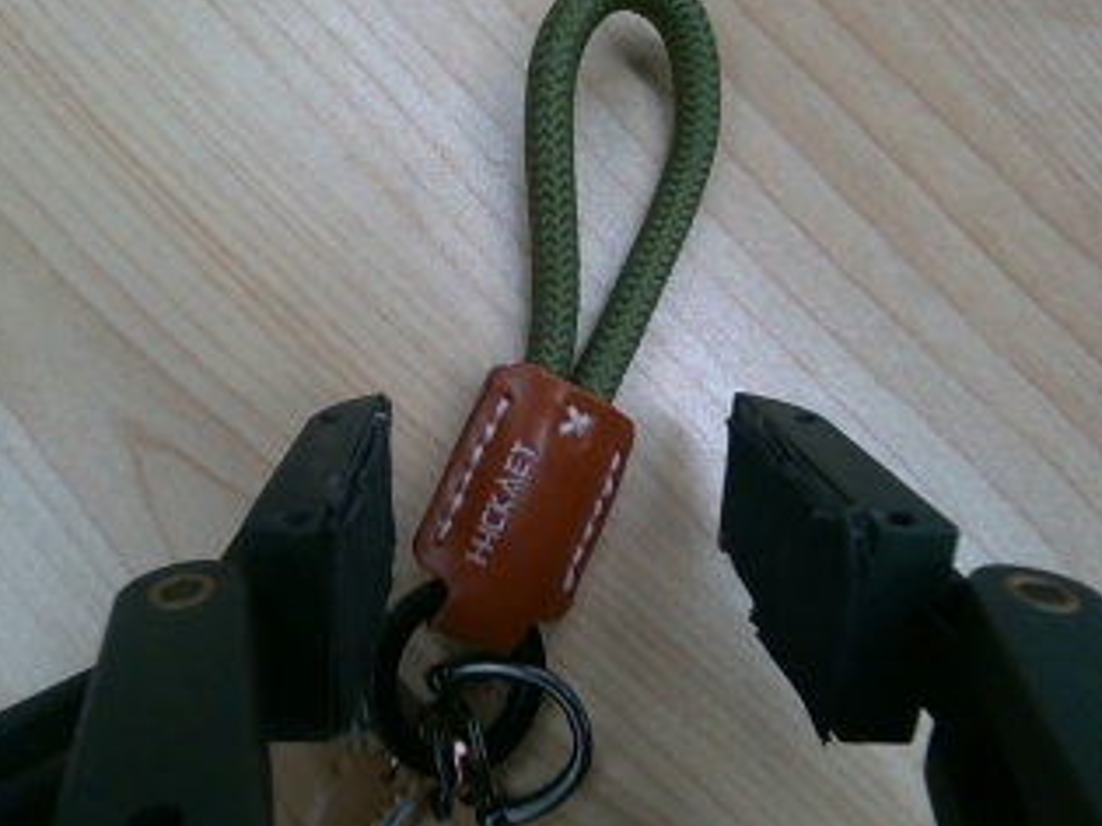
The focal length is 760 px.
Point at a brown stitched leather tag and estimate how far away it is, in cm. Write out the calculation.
Pixel: (530, 484)
Edge pixels: (463, 638), (571, 387)
Span in the image = √((571 − 463)² + (638 − 387)²) = 273 px
True span ≈ 3.9 cm
Distance = focal length × true span ÷ span in the image = 760 × 3.9 ÷ 273 = 10.9 cm
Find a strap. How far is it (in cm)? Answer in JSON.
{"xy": [648, 257], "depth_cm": 11.6}
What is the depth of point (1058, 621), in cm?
6.1
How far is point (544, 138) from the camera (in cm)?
11.0
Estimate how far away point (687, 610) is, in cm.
11.9
